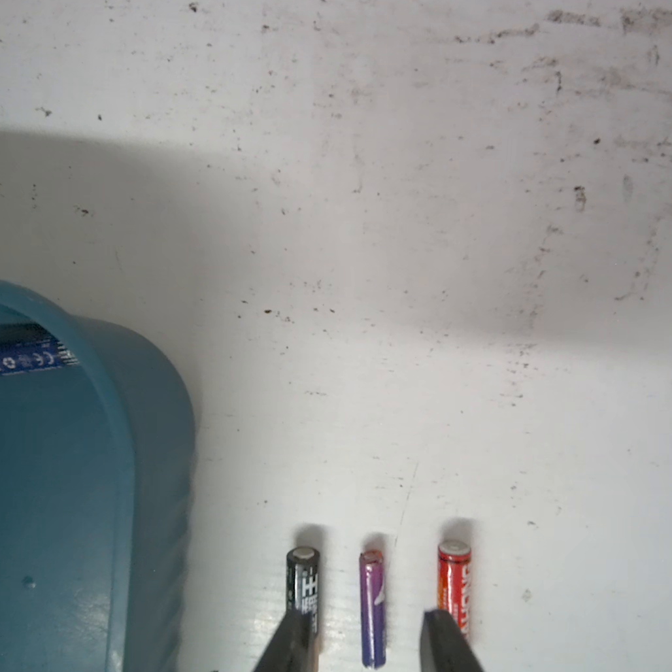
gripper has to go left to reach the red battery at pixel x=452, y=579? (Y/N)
N
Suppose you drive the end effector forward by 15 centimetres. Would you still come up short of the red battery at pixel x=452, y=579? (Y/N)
N
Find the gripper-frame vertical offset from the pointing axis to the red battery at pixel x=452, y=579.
5.3 centimetres down
